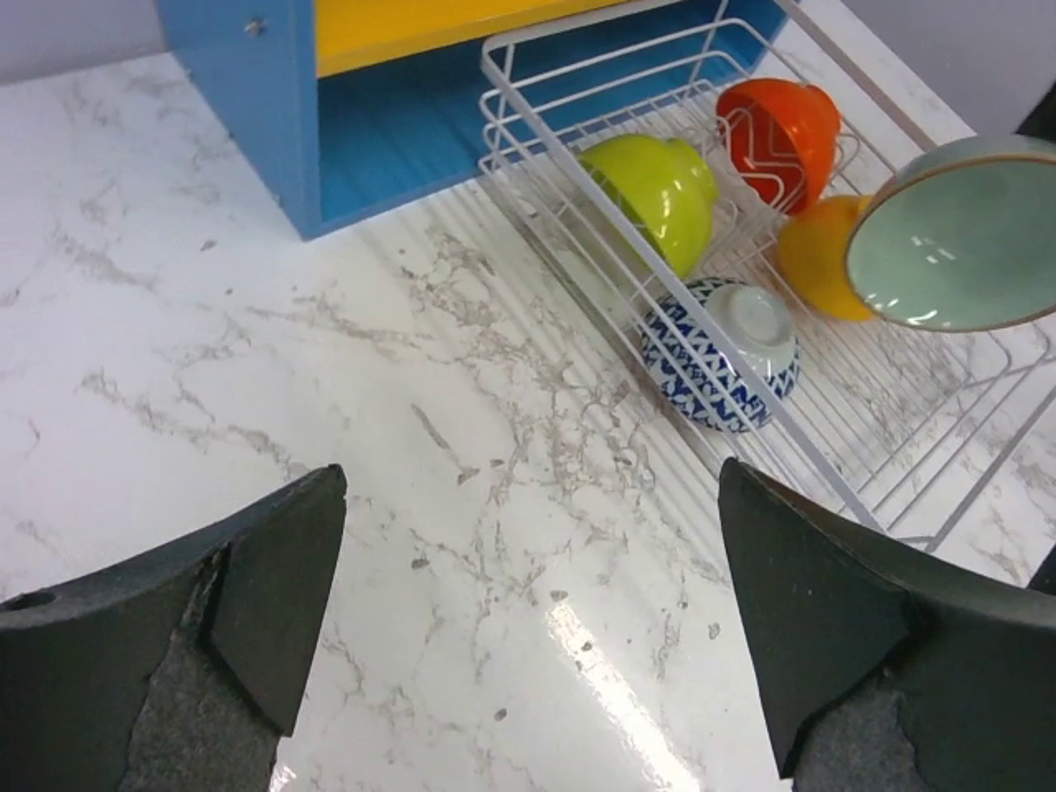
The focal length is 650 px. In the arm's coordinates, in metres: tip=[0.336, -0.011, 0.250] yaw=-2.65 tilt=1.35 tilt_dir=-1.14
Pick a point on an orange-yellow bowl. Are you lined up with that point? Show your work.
Orange-yellow bowl: at (815, 256)
Going straight down, the gripper lands at: (428, 621)
Gap right in the image ≈ 0.278 m
Gap up in the image ≈ 0.273 m
Image right, in the arm's axes = (cos(yaw), sin(yaw)) = (cos(-2.65), sin(-2.65)) = (-0.882, -0.472)
Image up, in the arm's axes = (-sin(yaw), cos(yaw)) = (0.472, -0.882)
Move = gap right * image right + gap up * image up = 0.278 * (-0.882, -0.472) + 0.273 * (0.472, -0.882) = (-0.116, -0.372) m
Target = tip + move = (0.336, -0.011) + (-0.116, -0.372) = (0.220, -0.383) m
Length of the move = sqrt((-0.116)^2 + (-0.372)^2) = 0.390 m
Lined up (within 0.02 m)? 0.390 >= 0.02, so no
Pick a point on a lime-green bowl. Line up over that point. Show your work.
Lime-green bowl: at (654, 188)
Going straight down, the gripper lands at: (428, 621)
Gap right in the image ≈ 0.110 m
Gap up in the image ≈ 0.241 m
Image right, in the arm's axes = (cos(yaw), sin(yaw)) = (cos(-2.65), sin(-2.65)) = (-0.882, -0.472)
Image up, in the arm's axes = (-sin(yaw), cos(yaw)) = (0.472, -0.882)
Move = gap right * image right + gap up * image up = 0.110 * (-0.882, -0.472) + 0.241 * (0.472, -0.882) = (0.017, -0.264) m
Target = tip + move = (0.336, -0.011) + (0.017, -0.264) = (0.353, -0.275) m
Length of the move = sqrt(0.017^2 + (-0.264)^2) = 0.265 m
Lined up to begin with (within 0.02 m)? 0.265 >= 0.02, so no
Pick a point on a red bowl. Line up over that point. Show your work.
Red bowl: at (781, 139)
Going straight down, the gripper lands at: (428, 621)
Gap right in the image ≈ 0.227 m
Gap up in the image ≈ 0.333 m
Image right, in the arm's axes = (cos(yaw), sin(yaw)) = (cos(-2.65), sin(-2.65)) = (-0.882, -0.472)
Image up, in the arm's axes = (-sin(yaw), cos(yaw)) = (0.472, -0.882)
Move = gap right * image right + gap up * image up = 0.227 * (-0.882, -0.472) + 0.333 * (0.472, -0.882) = (-0.043, -0.401) m
Target = tip + move = (0.336, -0.011) + (-0.043, -0.401) = (0.293, -0.412) m
Length of the move = sqrt((-0.043)^2 + (-0.401)^2) = 0.403 m
Lined up to begin with (within 0.02 m)? 0.403 >= 0.02, so no
